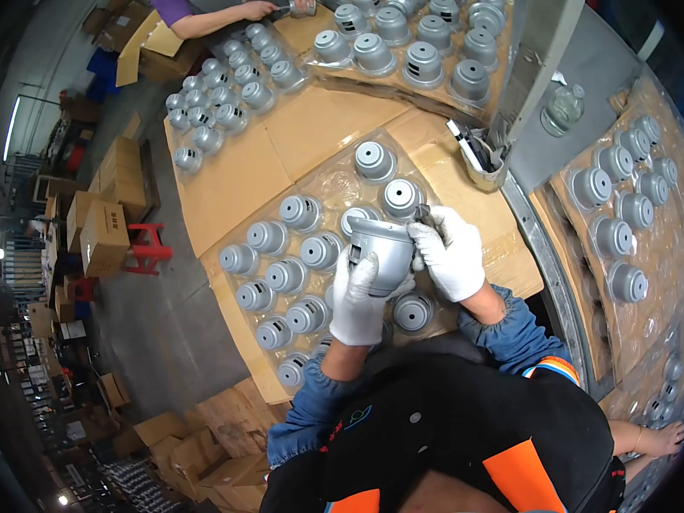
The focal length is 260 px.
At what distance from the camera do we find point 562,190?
374mm

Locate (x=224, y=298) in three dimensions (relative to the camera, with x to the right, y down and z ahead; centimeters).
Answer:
(-34.7, 12.6, 71.7)

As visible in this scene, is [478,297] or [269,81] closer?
[478,297]

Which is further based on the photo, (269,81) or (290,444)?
(269,81)

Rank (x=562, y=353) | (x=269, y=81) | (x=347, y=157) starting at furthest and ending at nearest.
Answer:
(x=269, y=81) > (x=347, y=157) > (x=562, y=353)

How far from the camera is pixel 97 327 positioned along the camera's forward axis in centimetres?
244.3

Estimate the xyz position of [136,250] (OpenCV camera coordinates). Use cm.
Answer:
(-154.4, -4.2, 154.1)

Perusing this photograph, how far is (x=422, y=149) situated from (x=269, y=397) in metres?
0.776

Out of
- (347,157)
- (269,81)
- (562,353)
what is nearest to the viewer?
(562,353)

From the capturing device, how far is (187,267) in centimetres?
181.4

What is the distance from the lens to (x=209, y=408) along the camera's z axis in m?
1.595

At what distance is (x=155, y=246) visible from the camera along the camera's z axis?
5.567 ft

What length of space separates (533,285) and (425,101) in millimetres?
472

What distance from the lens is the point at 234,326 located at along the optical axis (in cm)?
70.4

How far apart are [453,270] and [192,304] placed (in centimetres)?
200.5

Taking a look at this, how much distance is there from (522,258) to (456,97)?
366mm

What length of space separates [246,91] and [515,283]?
0.828m

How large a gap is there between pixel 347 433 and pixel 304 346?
41.6cm

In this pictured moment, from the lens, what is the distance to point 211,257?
2.405ft

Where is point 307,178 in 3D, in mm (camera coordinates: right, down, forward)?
(-85, -192, 629)

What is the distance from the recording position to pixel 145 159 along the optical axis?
1900 mm

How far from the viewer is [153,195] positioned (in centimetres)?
186.3
